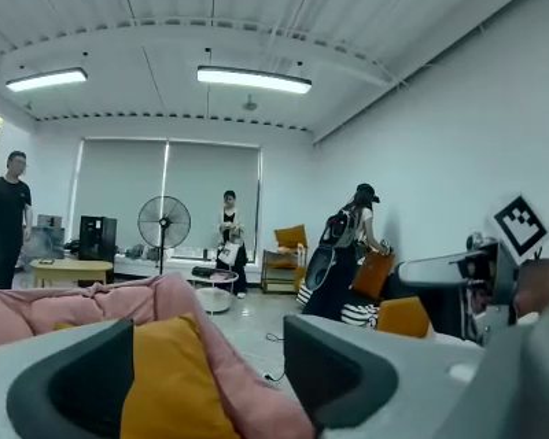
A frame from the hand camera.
**Give me the depth of the point at (52, 98).**
The depth is 175 centimetres.

**Give me the depth of the point at (255, 118).**
The depth is 347 centimetres.

**Give me the depth of the point at (304, 185).**
The depth is 406 centimetres.

